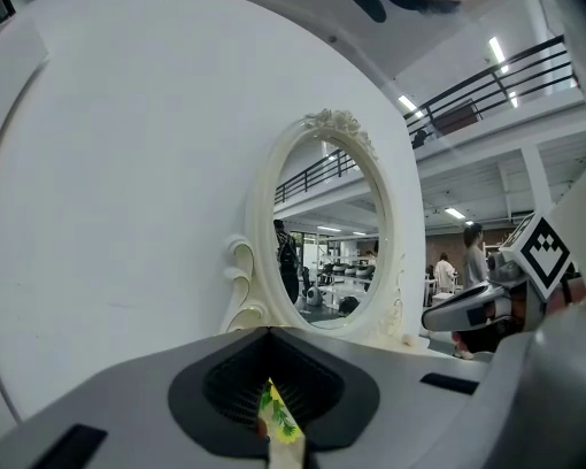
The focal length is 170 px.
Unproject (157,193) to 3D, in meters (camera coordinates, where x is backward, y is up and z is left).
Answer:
(-0.273, 0.083, 0.259)

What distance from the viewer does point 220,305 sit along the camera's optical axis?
29.9cm

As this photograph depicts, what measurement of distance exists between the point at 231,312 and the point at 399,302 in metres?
0.600

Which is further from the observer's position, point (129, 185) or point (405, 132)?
point (405, 132)

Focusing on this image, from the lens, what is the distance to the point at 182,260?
0.918ft

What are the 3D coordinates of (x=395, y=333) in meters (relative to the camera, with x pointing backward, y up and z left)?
(-0.559, -0.369, -0.398)

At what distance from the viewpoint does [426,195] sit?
3.456 metres

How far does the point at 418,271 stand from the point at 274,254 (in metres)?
0.770

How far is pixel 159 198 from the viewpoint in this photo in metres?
0.273

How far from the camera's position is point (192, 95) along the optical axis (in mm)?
317

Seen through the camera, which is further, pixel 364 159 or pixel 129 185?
pixel 364 159

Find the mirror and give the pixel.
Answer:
(339,240)

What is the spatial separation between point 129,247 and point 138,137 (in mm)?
238

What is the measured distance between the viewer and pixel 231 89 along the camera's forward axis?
0.360 metres

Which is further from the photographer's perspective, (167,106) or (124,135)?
(167,106)

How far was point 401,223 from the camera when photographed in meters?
0.642

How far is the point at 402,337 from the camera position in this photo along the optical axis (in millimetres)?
527

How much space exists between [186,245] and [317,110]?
53.1 centimetres
